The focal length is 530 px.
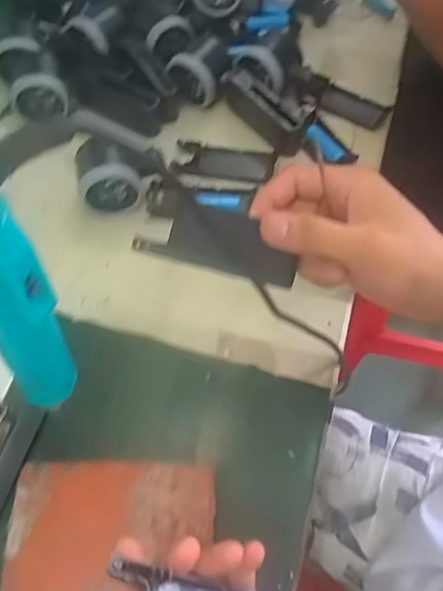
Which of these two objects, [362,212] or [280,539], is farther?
[280,539]

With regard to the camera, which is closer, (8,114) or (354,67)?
(8,114)

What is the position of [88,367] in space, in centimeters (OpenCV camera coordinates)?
(-11.2, 6.1, 44.5)

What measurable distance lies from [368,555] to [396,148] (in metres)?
0.47

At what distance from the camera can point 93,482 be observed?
0.35 meters

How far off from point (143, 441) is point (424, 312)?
0.24 m

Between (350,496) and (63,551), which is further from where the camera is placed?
(350,496)

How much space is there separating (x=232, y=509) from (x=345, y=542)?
214mm

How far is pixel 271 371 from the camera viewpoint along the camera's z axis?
0.43m

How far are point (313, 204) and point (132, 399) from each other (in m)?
0.22

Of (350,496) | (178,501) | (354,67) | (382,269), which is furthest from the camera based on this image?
(354,67)

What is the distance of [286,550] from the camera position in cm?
37.2

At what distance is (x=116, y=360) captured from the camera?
0.45m

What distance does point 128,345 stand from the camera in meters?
0.46

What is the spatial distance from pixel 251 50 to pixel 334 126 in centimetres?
11.5

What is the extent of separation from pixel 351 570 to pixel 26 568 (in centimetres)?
35.1

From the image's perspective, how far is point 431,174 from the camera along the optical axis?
68.8 cm

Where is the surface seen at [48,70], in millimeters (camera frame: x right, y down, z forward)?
(-178, -231, 545)

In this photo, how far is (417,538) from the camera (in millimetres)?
480

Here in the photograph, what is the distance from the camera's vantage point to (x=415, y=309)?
0.34m

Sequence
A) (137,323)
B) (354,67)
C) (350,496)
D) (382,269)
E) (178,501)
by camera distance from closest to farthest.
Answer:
(382,269) → (178,501) → (137,323) → (350,496) → (354,67)

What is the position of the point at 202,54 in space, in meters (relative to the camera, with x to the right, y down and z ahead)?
(-0.020, -0.246, 0.545)

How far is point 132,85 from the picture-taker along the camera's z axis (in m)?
0.55
